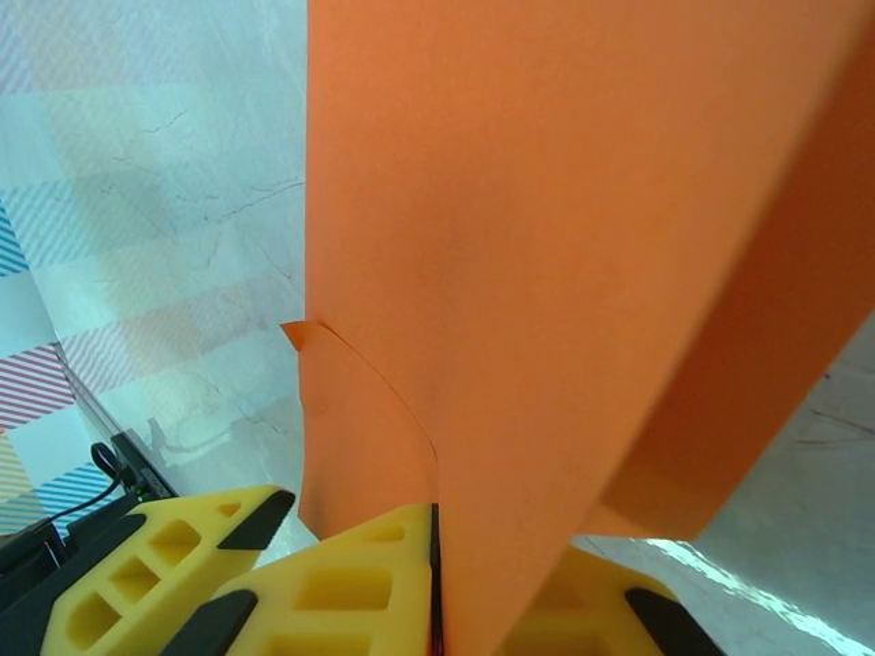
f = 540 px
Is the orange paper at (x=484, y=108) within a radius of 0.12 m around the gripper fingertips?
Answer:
Yep
